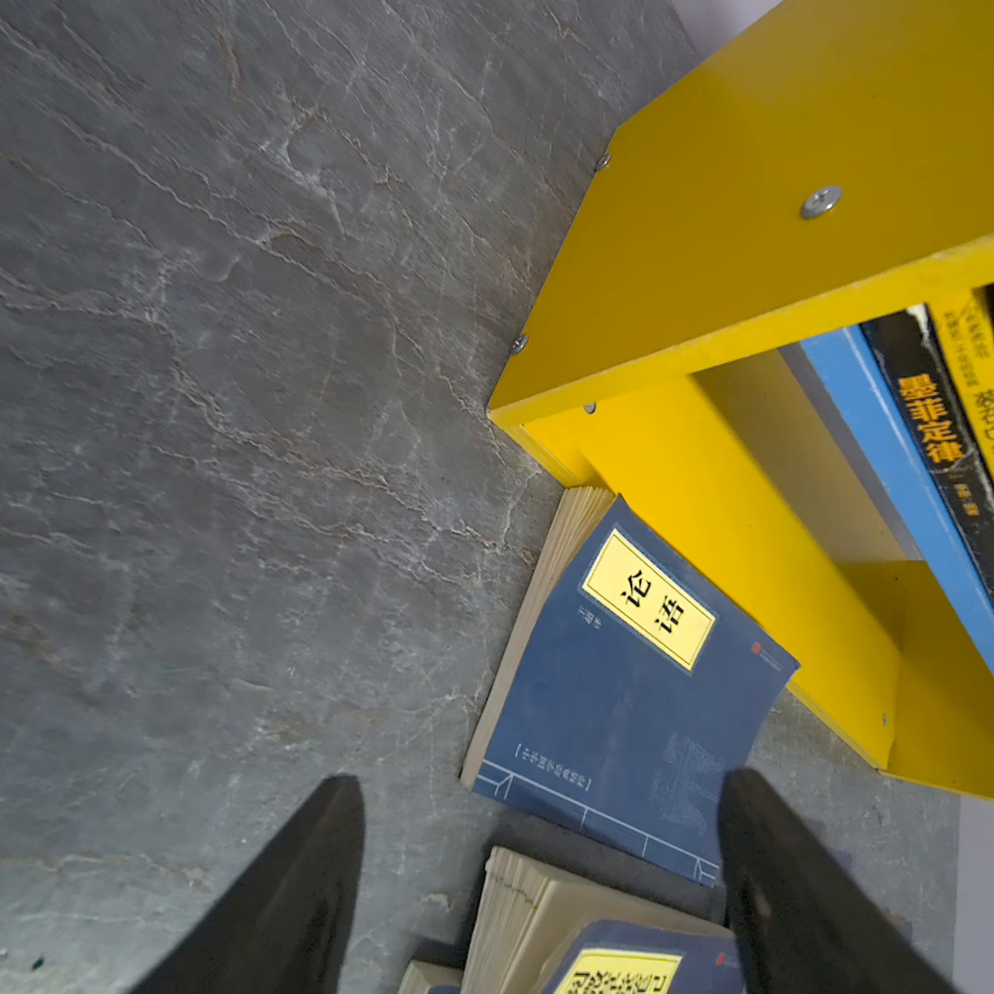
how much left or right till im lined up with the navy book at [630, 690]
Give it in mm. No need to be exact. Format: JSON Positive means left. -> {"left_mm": -50}
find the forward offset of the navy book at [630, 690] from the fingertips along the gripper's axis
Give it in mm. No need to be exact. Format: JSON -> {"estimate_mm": 139}
